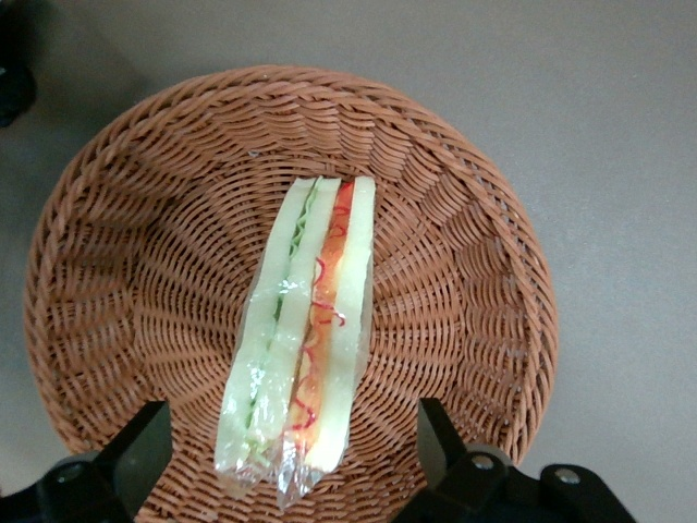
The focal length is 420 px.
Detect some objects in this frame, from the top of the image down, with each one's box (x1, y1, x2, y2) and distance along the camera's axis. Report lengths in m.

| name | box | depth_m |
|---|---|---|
| brown wicker basket | [25, 66, 558, 522] | 0.265 |
| wrapped sandwich | [215, 177, 375, 507] | 0.166 |

